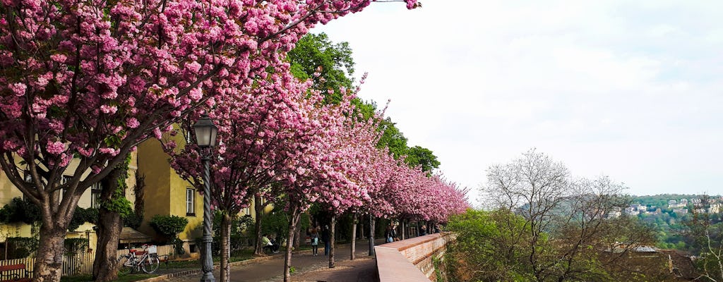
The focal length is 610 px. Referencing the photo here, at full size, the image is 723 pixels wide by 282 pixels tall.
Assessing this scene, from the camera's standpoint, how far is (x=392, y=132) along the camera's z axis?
178 ft

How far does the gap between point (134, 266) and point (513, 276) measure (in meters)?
17.1

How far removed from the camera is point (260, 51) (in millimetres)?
9875

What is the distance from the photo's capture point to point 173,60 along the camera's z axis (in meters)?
8.99

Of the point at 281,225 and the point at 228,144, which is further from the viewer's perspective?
the point at 281,225

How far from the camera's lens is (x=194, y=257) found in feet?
108

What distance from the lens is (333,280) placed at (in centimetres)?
1897

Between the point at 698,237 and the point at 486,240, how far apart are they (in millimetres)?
29808

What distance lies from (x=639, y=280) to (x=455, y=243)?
34.6 ft

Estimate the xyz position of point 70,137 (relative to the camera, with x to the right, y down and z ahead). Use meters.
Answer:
(-4.66, -0.05, 9.78)

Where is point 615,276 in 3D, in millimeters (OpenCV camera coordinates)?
(12980, 6950, 31234)

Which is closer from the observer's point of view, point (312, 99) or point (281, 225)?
point (312, 99)

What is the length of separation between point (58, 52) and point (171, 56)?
59.9 inches

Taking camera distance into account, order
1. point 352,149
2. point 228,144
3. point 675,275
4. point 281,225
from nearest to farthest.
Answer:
point 228,144
point 352,149
point 281,225
point 675,275

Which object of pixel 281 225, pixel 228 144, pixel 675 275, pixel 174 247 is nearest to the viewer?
pixel 228 144

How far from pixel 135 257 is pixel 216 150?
10691 millimetres

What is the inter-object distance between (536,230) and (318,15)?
23.9 meters

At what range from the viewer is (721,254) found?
53.6 metres

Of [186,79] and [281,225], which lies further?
[281,225]

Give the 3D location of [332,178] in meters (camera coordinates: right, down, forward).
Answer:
(-0.81, 1.03, 16.97)

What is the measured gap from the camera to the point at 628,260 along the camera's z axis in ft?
113

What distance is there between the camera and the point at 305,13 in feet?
32.3

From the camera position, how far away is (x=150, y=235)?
3136 centimetres
